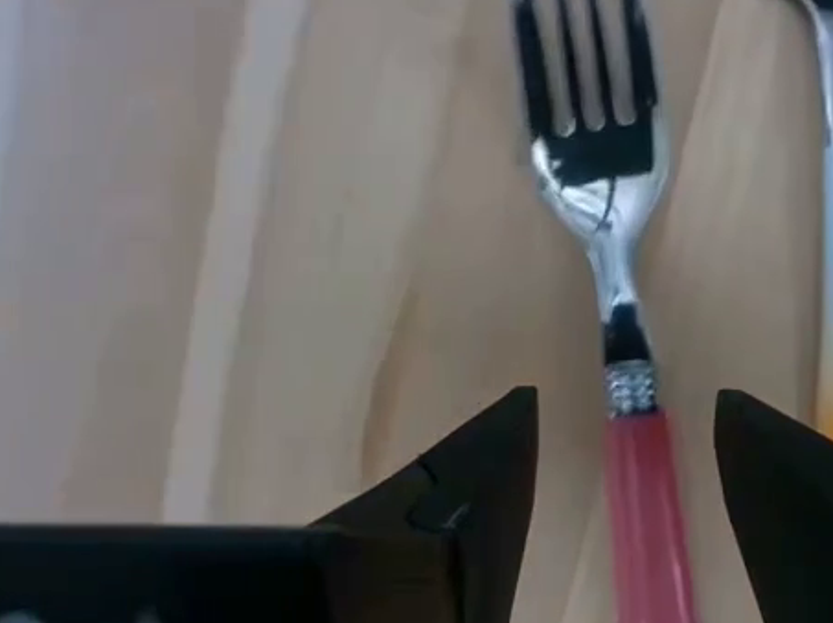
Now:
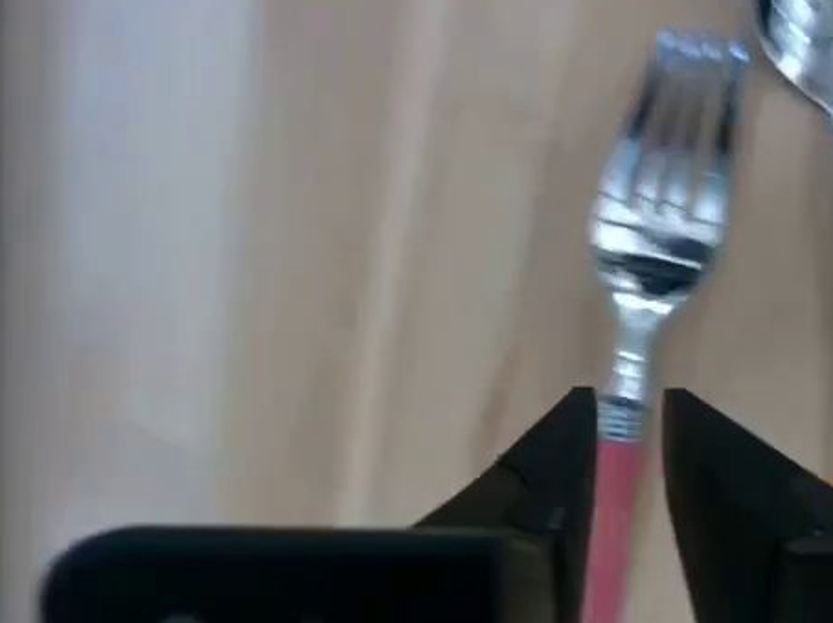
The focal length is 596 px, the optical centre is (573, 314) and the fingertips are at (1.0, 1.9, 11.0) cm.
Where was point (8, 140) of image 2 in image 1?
out of view
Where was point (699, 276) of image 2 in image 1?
[655, 185]
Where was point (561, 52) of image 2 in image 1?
out of view
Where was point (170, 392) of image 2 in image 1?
out of view
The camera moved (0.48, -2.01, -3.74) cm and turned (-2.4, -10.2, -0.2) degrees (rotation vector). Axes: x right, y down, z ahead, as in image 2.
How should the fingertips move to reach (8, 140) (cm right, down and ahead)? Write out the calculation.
Same point in image 1: out of view, so can't triangulate
Depth ≈ 21.4 cm
Right of the camera ≈ -20.6 cm
Down from the camera ≈ -6.3 cm
Offset = (right, down, depth) − fingertips = (-20.6, -6.3, 21.4) − (1.0, 1.9, 11.0) = (-21.6, -8.2, 10.4) cm
If I closed now, would that point be between the fingertips? no
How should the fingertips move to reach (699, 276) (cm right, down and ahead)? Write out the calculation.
Same point in image 1: (655, 185)
Lens distortion: small
Without the rotation = (655, 185) rotated by (2.4, 10.2, 0.2) degrees = (769, 153)
Disparity in y = 153 − 276 = -123 px
Pixels from centre = 153 − 314 = -161 px
Depth = (focal length × move down − pixels from centre × move ahead) ÷ disparity = (596 × (-2.01) − (-161) × (-3.74)) ÷ (-123) = (-1197.96 − 602.14) ÷ (-123) = -1800.1 ÷ (-123) = 14.6 cm
Right of the camera = (x − centre x) × depth ÷ focal length = (699 − 573) × 14.6 ÷ 596 = 3.1 cm
Down from the camera = (y − centre y) × depth ÷ focal length = (276 − 314) × 14.6 ÷ 596 = -0.9 cm
Offset = (right, down, depth) − fingertips = (3.1, -0.9, 14.6) − (1.0, 1.9, 11.0) = (2.1, -2.8, 3.6) cm
If I closed now, would that point be between the fingertips? no
